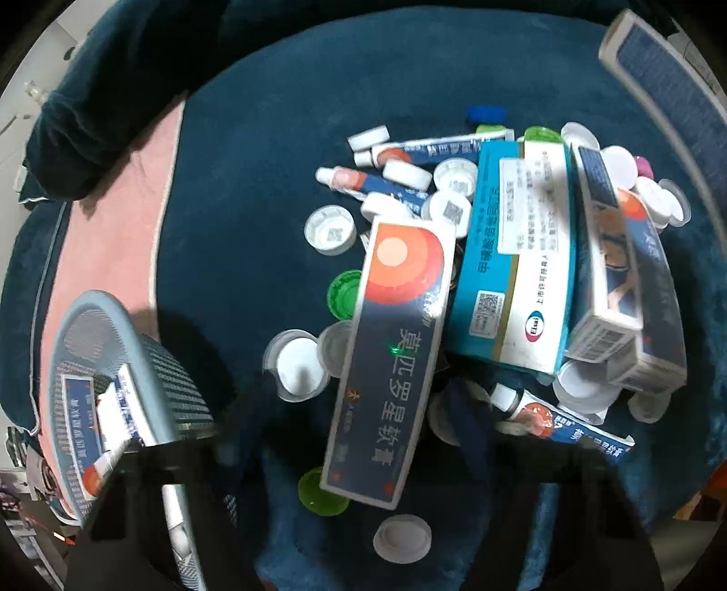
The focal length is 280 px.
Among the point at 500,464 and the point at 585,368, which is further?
the point at 585,368

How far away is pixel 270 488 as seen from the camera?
141 millimetres

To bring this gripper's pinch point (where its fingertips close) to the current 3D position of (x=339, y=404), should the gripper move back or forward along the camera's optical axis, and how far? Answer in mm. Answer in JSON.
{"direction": "back", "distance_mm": 23}

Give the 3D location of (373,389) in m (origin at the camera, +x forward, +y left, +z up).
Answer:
(0.105, -0.004, -0.033)

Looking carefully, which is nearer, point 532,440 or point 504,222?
point 532,440

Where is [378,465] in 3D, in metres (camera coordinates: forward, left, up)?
(0.099, -0.006, -0.065)

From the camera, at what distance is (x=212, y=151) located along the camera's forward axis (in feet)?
0.77

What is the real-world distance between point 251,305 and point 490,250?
0.15m

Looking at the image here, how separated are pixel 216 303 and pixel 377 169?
14.9 centimetres

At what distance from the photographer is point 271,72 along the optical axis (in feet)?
0.83

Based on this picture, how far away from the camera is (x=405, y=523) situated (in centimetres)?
11.5

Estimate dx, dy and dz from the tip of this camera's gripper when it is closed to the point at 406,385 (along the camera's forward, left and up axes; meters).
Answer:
(-0.029, -0.017, 0.004)

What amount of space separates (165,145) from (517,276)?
0.44m

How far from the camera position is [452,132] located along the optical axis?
171mm

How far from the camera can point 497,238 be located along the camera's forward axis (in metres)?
0.12

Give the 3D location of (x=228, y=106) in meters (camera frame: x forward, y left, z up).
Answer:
(0.254, 0.168, 0.246)

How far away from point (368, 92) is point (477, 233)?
182 mm

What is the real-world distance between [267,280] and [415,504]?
163 millimetres

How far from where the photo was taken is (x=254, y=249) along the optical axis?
186 mm

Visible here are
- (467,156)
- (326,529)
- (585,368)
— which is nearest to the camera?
(585,368)

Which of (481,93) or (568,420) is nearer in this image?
(568,420)

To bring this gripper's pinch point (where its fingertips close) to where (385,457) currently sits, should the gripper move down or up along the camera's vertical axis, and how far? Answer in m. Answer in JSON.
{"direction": "down", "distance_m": 0.026}

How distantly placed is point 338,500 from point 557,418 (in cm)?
12.2

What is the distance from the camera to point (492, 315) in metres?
0.11

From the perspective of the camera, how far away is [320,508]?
122 mm

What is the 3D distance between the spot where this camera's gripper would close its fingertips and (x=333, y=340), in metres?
0.03

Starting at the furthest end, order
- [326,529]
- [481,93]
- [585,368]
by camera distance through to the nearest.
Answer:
1. [481,93]
2. [326,529]
3. [585,368]
